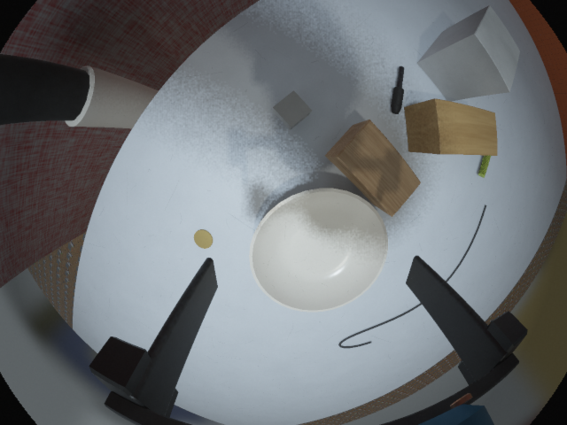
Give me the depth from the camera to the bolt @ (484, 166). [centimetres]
About 17.6 centimetres from the camera.

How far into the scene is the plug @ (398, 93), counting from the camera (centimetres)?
15.8 centimetres, roughly.

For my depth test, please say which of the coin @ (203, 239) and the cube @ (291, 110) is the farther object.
The coin is farther.

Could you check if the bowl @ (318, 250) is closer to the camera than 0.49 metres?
Yep

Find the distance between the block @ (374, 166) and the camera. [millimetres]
About 149 millimetres from the camera.

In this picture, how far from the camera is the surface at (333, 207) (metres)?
It's about 0.195 metres away.

